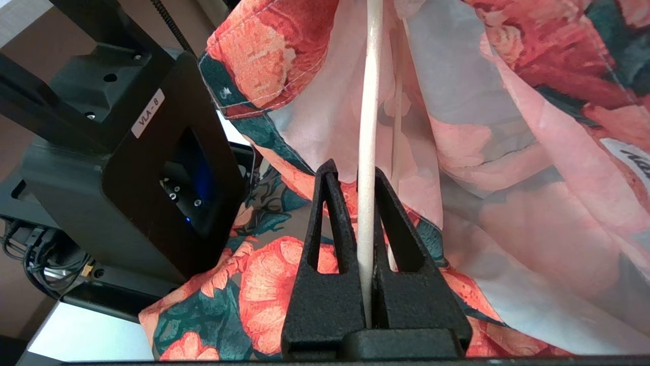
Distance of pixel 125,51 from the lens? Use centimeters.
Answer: About 23.4 cm.
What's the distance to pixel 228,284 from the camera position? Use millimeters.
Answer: About 299 mm.
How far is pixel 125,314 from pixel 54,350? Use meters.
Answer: About 0.081 m.
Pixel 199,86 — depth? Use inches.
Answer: About 11.5 in.
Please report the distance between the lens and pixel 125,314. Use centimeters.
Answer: About 36.9 cm.
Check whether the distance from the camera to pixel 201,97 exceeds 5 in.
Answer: Yes.
